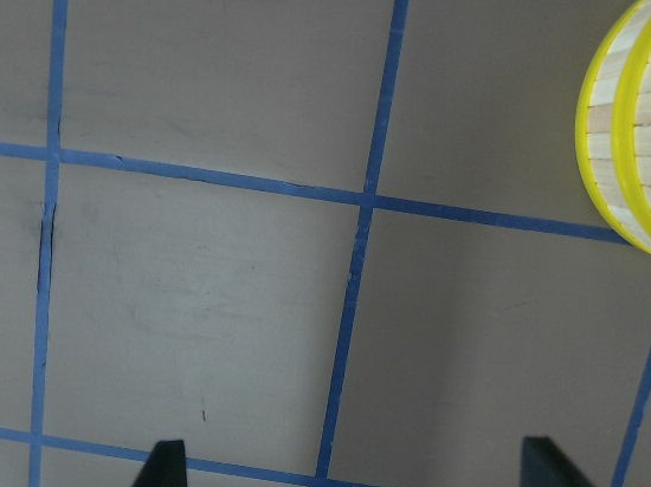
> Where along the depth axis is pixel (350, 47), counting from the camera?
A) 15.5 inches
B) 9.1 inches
A
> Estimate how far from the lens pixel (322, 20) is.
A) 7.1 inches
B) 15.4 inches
B
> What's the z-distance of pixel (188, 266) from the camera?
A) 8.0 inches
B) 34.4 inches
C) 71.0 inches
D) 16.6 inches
D
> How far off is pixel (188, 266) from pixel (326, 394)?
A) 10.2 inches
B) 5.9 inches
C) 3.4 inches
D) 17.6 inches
B
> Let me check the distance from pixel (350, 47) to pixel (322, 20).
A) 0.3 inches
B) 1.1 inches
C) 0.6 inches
B
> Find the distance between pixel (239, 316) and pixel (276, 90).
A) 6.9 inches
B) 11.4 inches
A
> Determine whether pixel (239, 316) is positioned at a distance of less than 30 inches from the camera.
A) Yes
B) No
A
